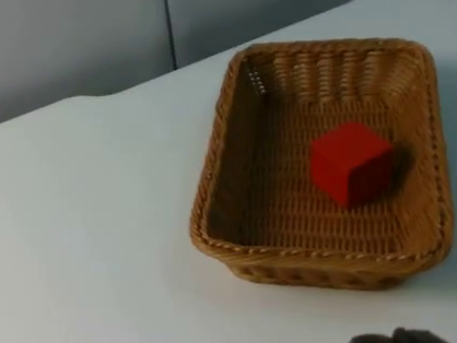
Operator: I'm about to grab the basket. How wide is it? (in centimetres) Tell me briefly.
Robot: 20.0 centimetres or so.
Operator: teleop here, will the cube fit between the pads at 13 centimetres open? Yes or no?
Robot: Yes.
